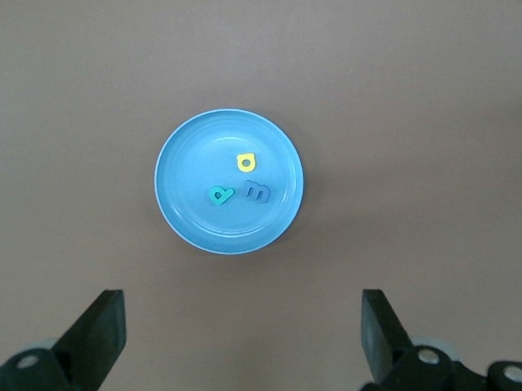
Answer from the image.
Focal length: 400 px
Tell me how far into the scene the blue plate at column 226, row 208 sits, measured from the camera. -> 55.6 centimeters
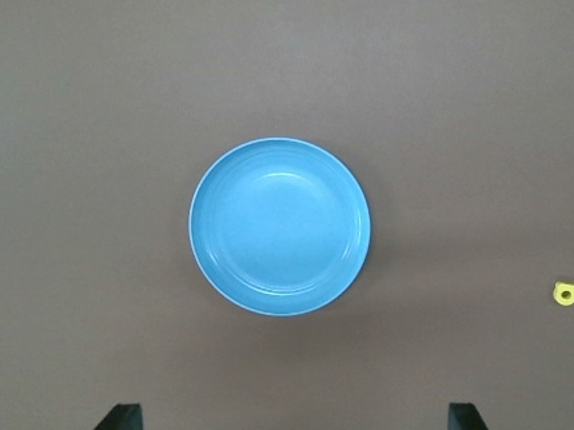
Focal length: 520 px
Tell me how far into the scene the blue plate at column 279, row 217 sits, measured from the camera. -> 58.0 centimeters
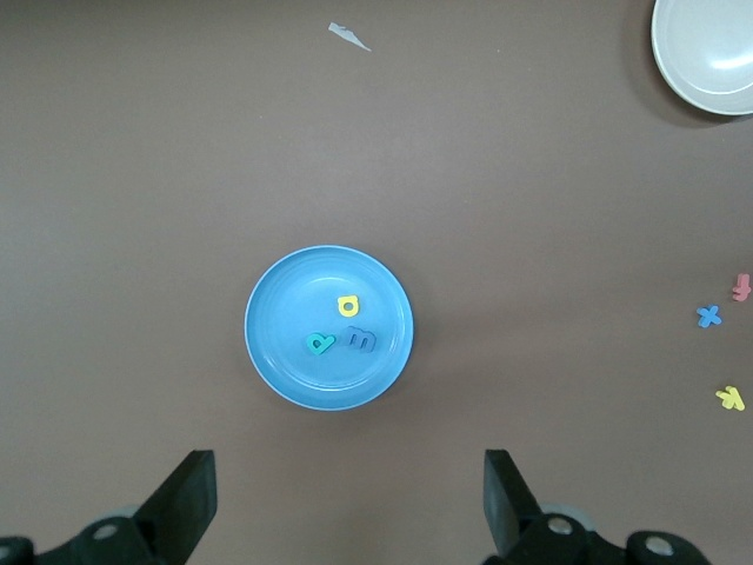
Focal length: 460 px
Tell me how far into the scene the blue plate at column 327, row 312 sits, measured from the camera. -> 55.1 centimeters
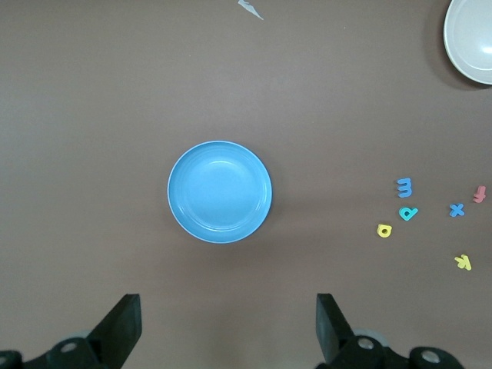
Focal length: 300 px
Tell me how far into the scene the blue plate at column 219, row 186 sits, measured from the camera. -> 58.0 centimeters
